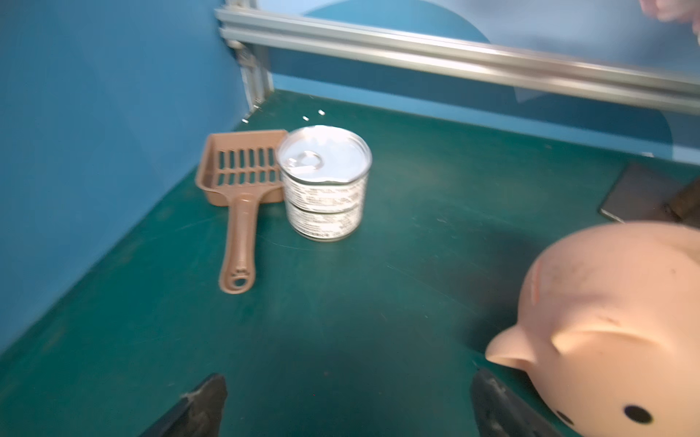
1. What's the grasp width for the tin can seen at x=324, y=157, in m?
I'd put it at 0.066 m.
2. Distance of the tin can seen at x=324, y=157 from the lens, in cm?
I'd estimate 19.2 cm.
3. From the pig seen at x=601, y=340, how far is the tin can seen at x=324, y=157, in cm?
About 18.1 cm apart.
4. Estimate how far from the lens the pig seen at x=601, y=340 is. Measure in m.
Around 0.104 m.
